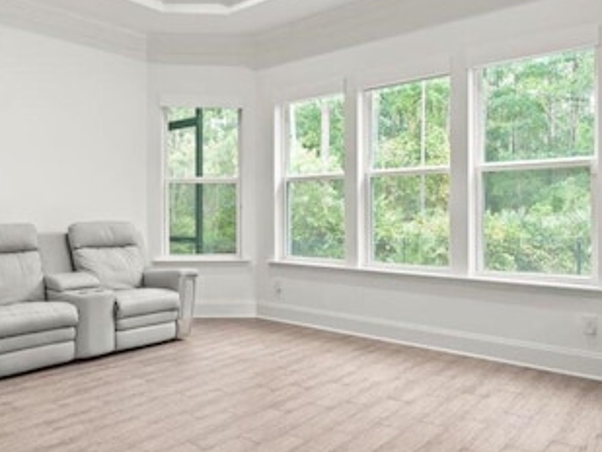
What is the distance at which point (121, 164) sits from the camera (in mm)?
5318

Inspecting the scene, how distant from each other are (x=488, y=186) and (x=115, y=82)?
143 inches

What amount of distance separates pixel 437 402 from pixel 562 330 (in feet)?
3.88

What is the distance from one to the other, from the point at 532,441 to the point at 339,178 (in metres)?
2.92

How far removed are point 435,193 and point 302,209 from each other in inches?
56.8

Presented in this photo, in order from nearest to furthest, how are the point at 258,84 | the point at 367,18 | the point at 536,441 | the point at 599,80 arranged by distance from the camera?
1. the point at 536,441
2. the point at 599,80
3. the point at 367,18
4. the point at 258,84

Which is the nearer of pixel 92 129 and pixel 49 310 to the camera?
pixel 49 310

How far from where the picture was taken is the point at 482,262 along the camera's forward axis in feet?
13.9

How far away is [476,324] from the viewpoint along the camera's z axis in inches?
165

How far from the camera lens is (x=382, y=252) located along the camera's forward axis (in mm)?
4857

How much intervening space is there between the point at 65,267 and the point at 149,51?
2.39 m

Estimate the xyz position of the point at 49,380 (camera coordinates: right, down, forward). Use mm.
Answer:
(-1684, 1029, 3544)

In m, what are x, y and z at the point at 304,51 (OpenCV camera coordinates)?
(0.03, -1.72, 5.22)

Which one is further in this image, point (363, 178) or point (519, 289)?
point (363, 178)

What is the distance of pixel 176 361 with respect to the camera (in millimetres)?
4011

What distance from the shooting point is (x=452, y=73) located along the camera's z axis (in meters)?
4.27

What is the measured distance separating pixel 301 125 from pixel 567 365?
312 centimetres

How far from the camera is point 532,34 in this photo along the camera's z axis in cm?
386

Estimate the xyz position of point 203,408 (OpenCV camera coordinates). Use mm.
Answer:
(-563, 1035, 3091)

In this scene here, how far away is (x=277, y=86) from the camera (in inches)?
214

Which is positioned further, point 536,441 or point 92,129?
point 92,129

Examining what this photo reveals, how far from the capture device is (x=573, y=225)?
3.85 metres

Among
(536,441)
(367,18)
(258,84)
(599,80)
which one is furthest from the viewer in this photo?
(258,84)
